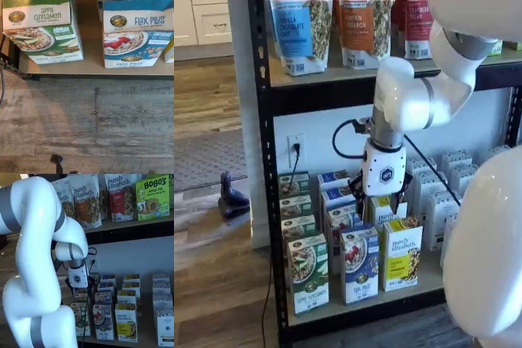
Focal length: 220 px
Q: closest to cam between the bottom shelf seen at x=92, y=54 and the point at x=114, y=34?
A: the point at x=114, y=34
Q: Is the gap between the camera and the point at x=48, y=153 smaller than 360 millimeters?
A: no
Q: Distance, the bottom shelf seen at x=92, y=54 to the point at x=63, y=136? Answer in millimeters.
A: 251 millimeters
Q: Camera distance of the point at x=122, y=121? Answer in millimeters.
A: 627 millimeters
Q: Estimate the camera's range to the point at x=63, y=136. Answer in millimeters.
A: 640 millimeters
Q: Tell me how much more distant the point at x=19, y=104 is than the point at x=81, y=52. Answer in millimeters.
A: 132 millimeters
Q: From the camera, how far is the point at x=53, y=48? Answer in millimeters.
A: 480 millimeters
